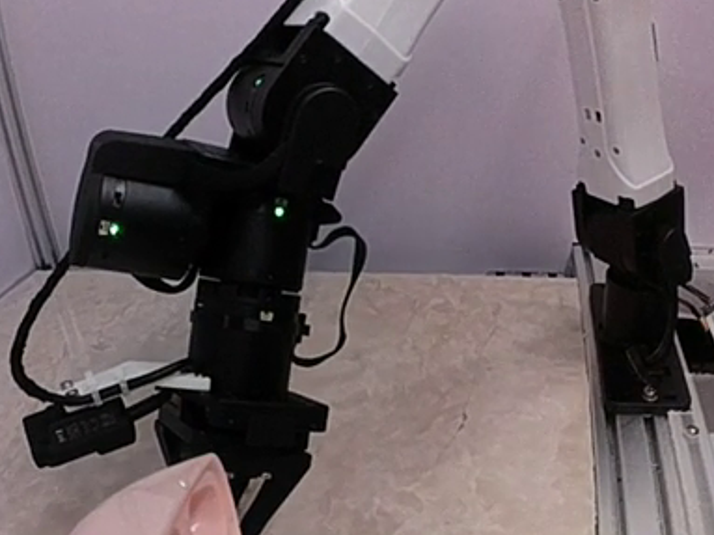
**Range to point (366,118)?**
0.321 metres

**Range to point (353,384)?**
0.535 metres

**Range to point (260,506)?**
0.333 metres

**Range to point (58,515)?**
0.413 metres

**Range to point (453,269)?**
0.787 metres

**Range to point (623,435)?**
0.437 metres

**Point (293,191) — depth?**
0.318 metres

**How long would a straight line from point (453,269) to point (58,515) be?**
0.527 metres

